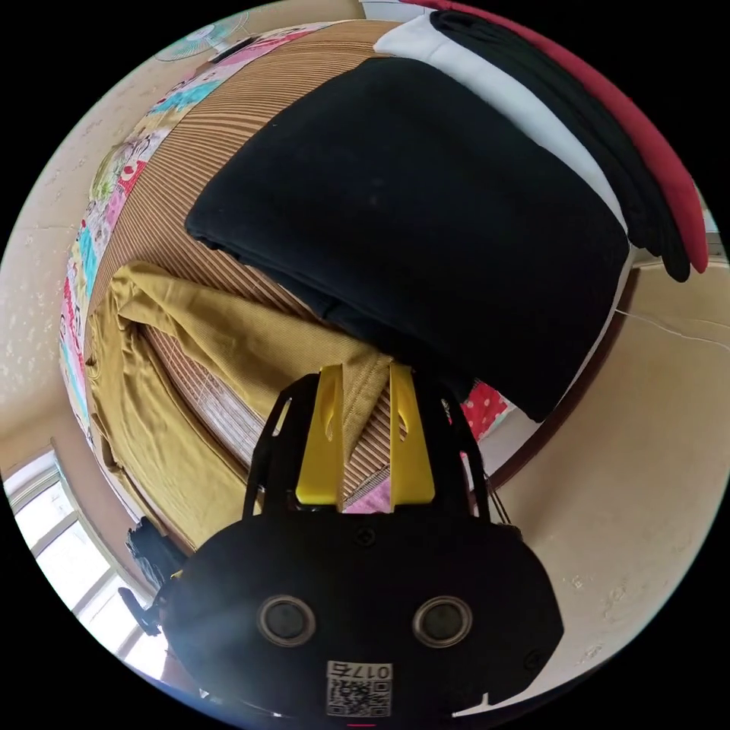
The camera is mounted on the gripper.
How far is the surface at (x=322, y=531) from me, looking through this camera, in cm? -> Around 4.5 cm.
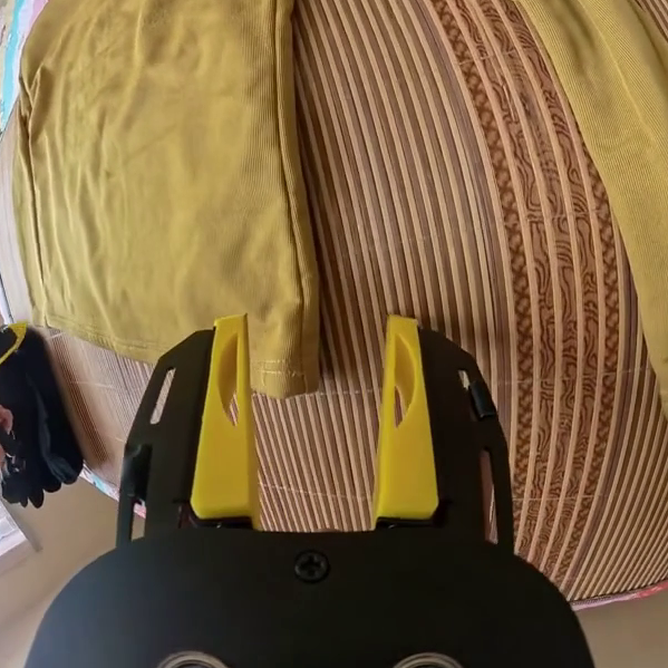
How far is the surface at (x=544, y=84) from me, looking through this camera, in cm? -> Around 9.5 cm.
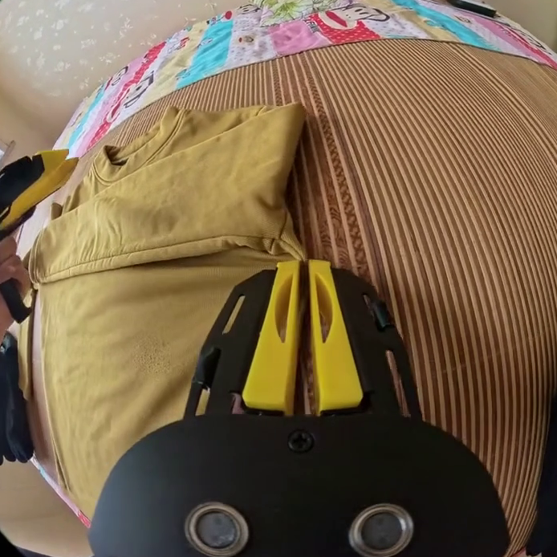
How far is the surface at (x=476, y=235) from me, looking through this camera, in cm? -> Around 13.4 cm.
